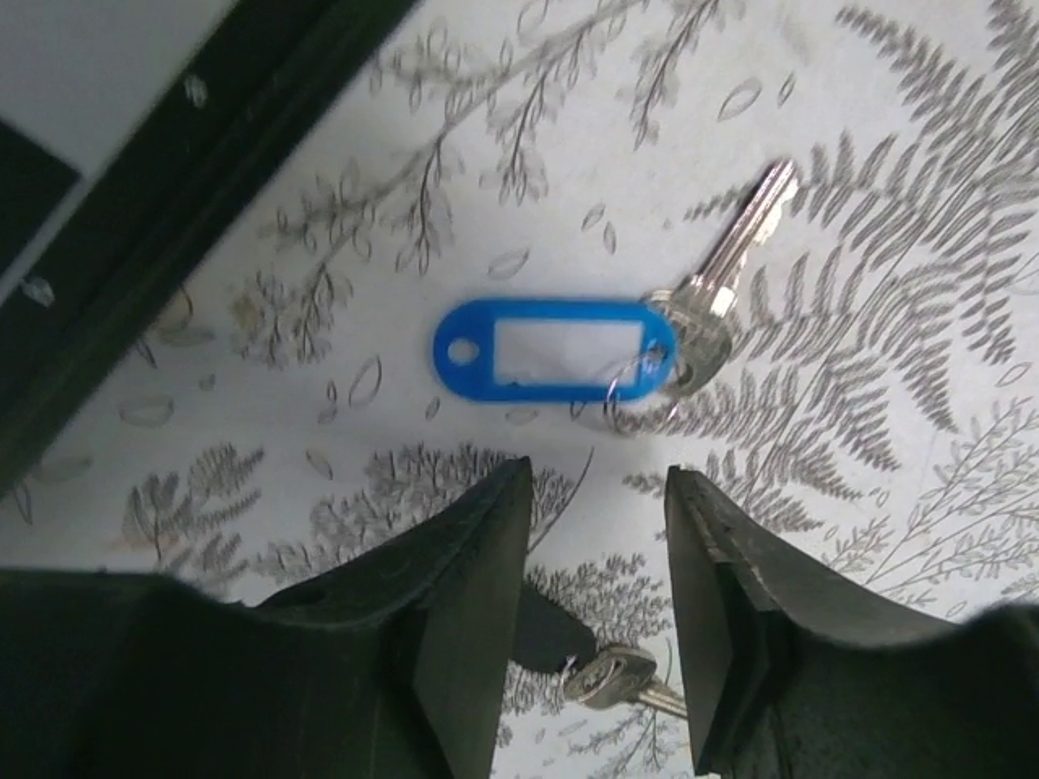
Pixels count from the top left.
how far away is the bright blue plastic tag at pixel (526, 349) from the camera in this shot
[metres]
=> about 0.139 m
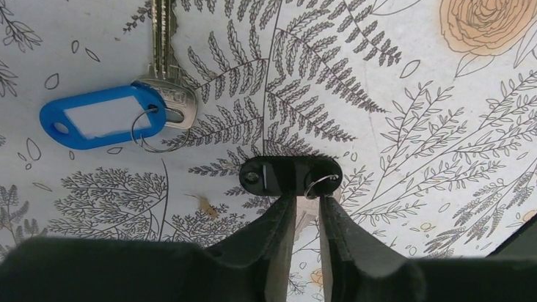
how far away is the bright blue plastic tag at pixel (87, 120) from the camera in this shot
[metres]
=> about 0.123 m
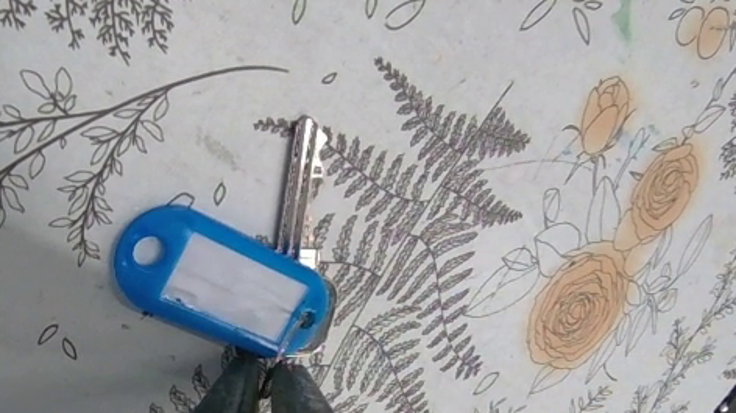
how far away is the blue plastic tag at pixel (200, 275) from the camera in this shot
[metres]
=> about 0.132 m
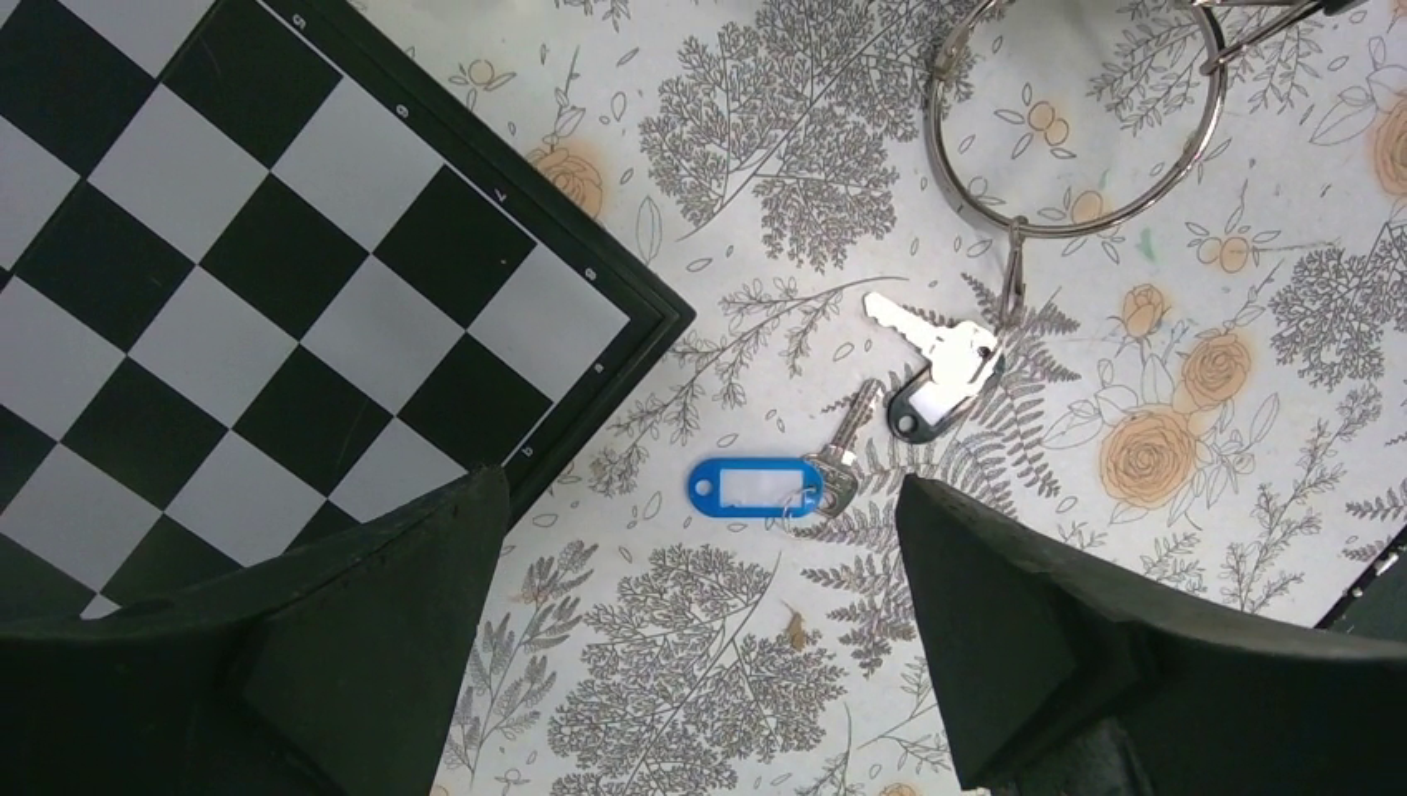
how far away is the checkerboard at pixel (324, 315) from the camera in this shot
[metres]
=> about 0.215 m
